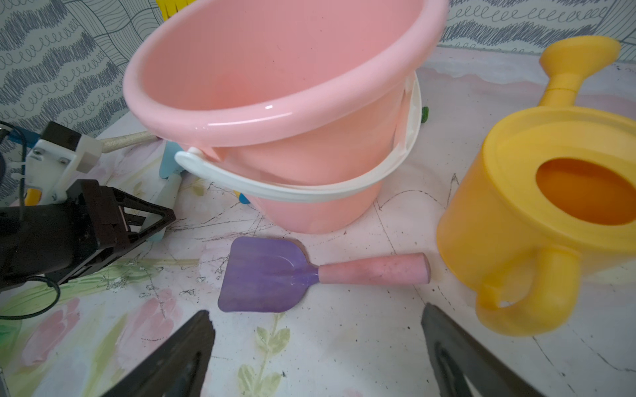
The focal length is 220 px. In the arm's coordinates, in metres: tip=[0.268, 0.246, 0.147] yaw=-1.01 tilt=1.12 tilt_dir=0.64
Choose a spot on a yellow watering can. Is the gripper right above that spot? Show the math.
Yellow watering can: pixel (537, 225)
Where the gripper would land: (341, 349)
Gap right in the picture: about 0.115 m
Gap up in the picture: about 0.041 m
Picture right, in the arm's axes = (cos(yaw), sin(yaw)) = (cos(-1.01), sin(-1.01)) = (0.532, -0.847)
Picture up, in the arm's axes = (-sin(yaw), cos(yaw)) = (0.847, 0.532)
Move = gap right * picture right + gap up * picture up = 0.115 * (0.532, -0.847) + 0.041 * (0.847, 0.532) = (0.096, -0.076) m
Target = tip + move = (0.268, 0.246) + (0.096, -0.076) = (0.364, 0.170) m
Distance to move = sqrt(0.096^2 + (-0.076)^2) = 0.122 m
Lined up (within 0.02 m)? 0.122 >= 0.02, so no
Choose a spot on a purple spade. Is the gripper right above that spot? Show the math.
Purple spade: pixel (270, 275)
Where the gripper would land: (341, 349)
Gap right in the picture: about -0.072 m
Gap up in the picture: about 0.063 m
Picture right, in the arm's axes = (cos(yaw), sin(yaw)) = (cos(-1.01), sin(-1.01)) = (0.532, -0.847)
Picture up, in the arm's axes = (-sin(yaw), cos(yaw)) = (0.847, 0.532)
Move = gap right * picture right + gap up * picture up = -0.072 * (0.532, -0.847) + 0.063 * (0.847, 0.532) = (0.015, 0.095) m
Target = tip + move = (0.268, 0.246) + (0.015, 0.095) = (0.283, 0.341) m
Distance to move = sqrt(0.015^2 + 0.095^2) = 0.096 m
Lined up (within 0.02 m)? 0.096 >= 0.02, so no
